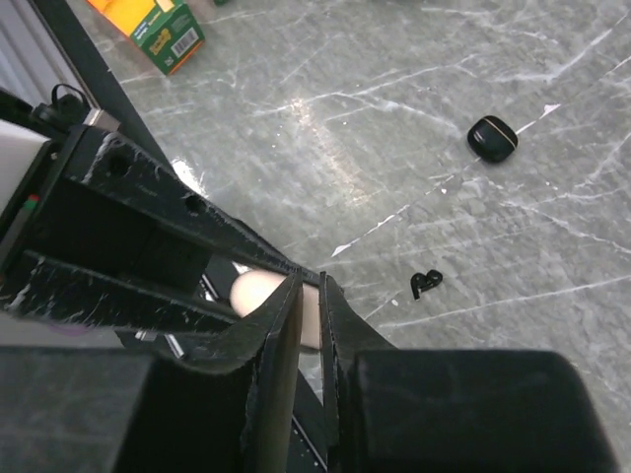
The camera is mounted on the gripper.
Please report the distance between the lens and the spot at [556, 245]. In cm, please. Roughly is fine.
Depth: 44 cm.
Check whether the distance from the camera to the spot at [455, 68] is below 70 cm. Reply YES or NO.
YES
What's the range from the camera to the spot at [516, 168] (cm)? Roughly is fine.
Roughly 45 cm from the viewpoint.
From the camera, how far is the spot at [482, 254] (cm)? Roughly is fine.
Estimated at 45 cm.
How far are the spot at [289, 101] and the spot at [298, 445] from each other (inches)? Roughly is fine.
About 16 in.
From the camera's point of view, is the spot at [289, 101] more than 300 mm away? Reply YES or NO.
YES
